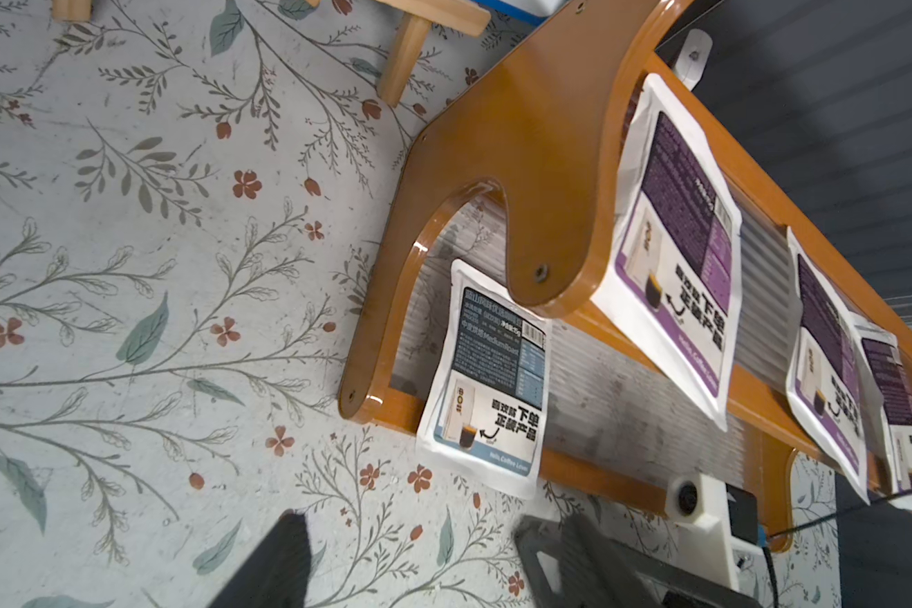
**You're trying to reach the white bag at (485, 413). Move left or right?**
Right

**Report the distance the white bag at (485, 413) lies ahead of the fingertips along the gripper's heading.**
Around 15.7 cm

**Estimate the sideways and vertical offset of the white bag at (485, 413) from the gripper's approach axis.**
Right by 3.3 cm / down by 11.3 cm

